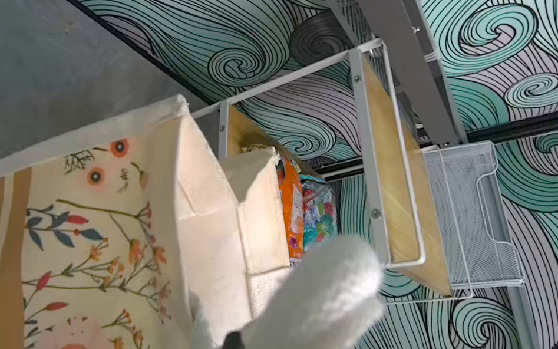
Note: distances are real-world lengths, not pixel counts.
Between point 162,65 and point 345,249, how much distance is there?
0.66 metres

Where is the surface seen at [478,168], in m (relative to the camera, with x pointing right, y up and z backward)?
(0.420, 0.018, -0.872)

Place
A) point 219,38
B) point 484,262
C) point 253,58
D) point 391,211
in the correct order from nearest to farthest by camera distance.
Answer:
point 391,211 → point 219,38 → point 253,58 → point 484,262

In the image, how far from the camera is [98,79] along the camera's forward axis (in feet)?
1.69

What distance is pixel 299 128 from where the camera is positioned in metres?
0.92

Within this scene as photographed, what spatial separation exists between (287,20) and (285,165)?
0.24 metres

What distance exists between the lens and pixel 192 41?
0.63 meters

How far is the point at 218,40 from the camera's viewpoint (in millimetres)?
636

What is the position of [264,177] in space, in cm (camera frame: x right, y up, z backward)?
(-1.0, -0.1, -26.1)

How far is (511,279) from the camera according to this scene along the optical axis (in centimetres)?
79.4

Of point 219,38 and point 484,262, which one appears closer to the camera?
point 219,38

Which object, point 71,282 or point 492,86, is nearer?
point 71,282

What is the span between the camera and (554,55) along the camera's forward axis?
2.270 ft

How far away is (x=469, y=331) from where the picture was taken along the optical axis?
0.86 meters

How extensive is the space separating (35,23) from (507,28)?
0.68 m

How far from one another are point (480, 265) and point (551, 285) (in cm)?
13.0

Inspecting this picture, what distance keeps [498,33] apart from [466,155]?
308mm

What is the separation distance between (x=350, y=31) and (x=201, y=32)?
1.010 feet

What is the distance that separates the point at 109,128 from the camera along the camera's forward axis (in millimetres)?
209

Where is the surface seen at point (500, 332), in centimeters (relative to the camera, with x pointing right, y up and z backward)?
(42.5, -27.8, -83.5)

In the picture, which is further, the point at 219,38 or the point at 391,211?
the point at 219,38

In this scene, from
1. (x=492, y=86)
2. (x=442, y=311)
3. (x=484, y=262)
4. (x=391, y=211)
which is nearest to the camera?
(x=391, y=211)

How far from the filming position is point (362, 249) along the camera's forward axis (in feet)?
0.27
